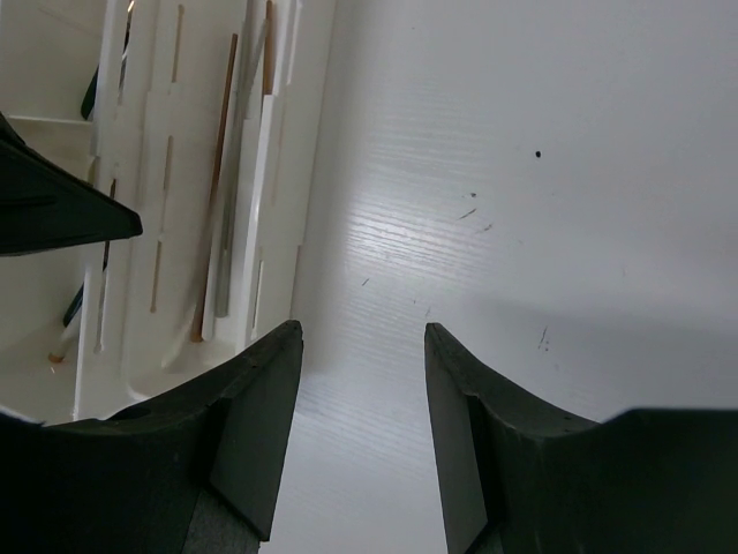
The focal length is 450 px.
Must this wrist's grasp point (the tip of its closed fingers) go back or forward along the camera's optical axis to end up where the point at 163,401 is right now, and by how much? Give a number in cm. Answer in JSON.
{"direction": "back", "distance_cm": 6.6}

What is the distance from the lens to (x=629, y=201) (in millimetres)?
244

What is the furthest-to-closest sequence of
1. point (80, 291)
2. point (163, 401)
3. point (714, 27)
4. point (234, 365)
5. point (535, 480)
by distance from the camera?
1. point (80, 291)
2. point (714, 27)
3. point (234, 365)
4. point (163, 401)
5. point (535, 480)

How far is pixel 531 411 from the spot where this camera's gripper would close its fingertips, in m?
0.079

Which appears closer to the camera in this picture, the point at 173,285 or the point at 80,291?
the point at 173,285

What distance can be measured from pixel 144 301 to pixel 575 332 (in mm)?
274

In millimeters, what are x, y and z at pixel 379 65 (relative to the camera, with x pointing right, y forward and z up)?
(1, 293, 135)

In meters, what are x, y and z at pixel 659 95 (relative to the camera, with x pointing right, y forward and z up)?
(0.148, 0.237, 0.094)

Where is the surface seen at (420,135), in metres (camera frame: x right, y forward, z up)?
(0.026, 0.285, 0.087)

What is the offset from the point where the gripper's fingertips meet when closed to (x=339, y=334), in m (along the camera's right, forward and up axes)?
(-0.021, 0.161, -0.022)

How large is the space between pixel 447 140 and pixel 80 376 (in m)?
0.269

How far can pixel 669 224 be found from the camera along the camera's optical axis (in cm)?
23.8

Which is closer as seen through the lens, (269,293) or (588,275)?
(588,275)

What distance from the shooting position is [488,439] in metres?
0.066

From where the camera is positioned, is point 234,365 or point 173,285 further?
point 173,285

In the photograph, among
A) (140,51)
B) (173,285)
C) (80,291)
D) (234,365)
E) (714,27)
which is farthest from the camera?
(80,291)

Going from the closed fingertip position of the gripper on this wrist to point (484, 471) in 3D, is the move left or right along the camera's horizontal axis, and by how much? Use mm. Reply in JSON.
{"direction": "right", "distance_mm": 21}

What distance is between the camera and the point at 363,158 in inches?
11.78

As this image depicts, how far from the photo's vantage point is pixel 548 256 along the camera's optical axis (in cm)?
26.1

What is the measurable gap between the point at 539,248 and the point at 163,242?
244mm

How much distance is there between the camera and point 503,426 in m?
0.066

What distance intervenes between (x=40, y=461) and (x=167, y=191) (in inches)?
11.60

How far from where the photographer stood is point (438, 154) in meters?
0.281

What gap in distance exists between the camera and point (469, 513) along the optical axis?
2.99 inches

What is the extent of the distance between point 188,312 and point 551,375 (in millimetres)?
257

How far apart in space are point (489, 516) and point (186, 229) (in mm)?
307

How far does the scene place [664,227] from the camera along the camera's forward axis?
239 mm
